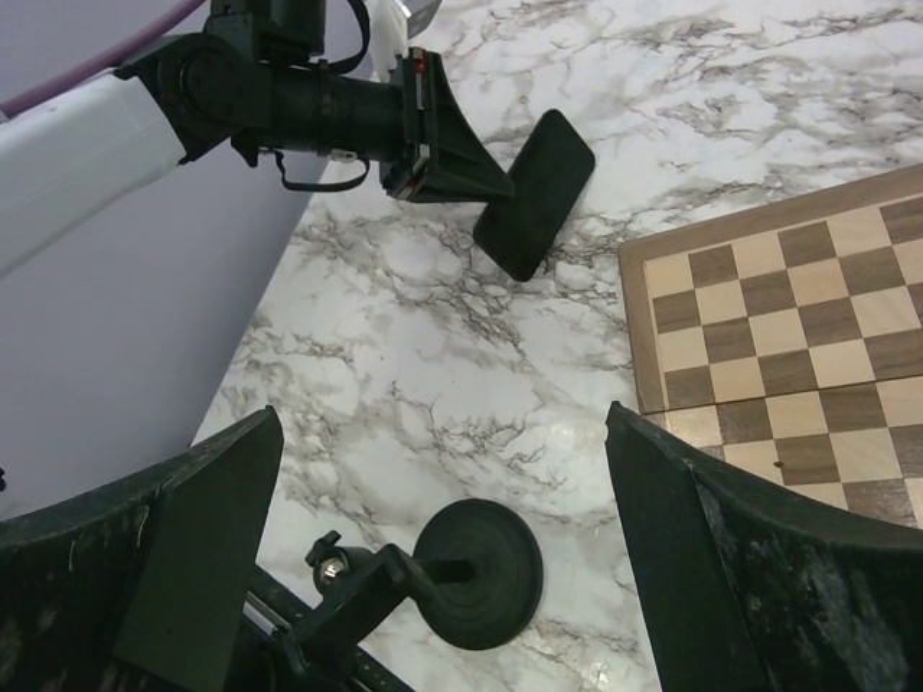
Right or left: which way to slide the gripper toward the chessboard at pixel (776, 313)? right
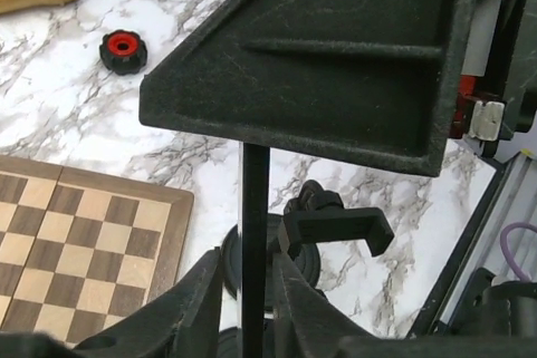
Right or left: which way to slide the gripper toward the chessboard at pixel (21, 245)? left
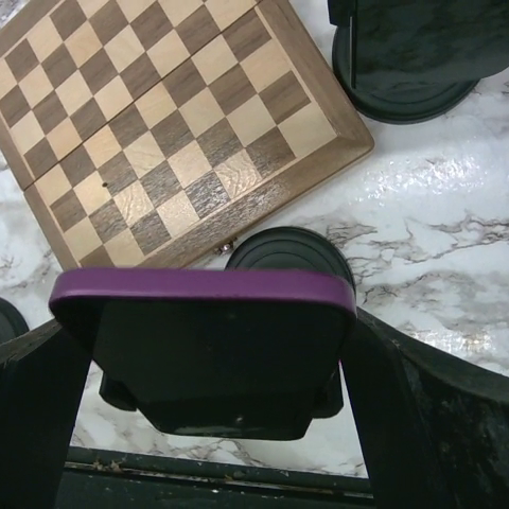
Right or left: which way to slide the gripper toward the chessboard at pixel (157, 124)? left
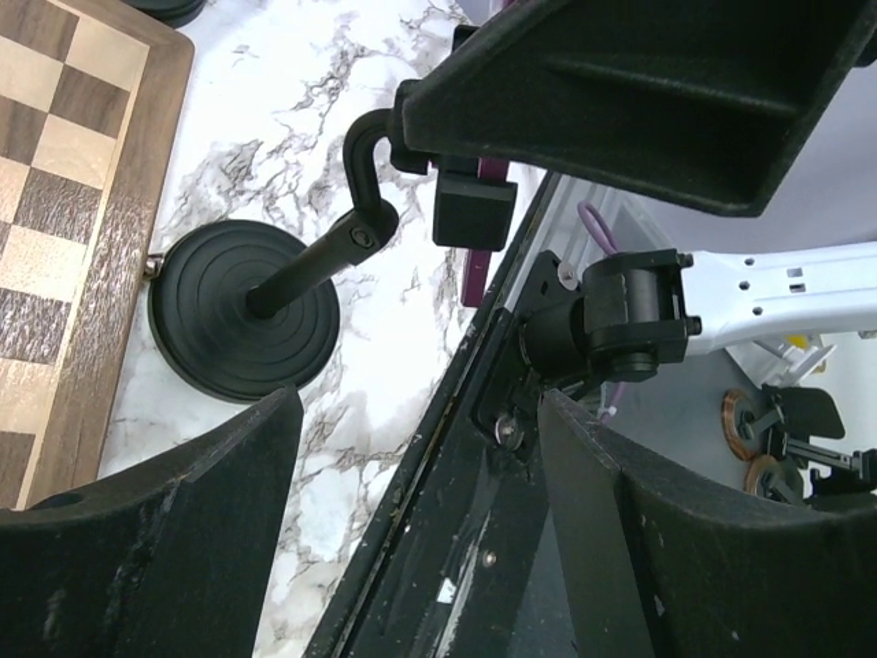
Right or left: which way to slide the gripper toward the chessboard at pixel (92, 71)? left
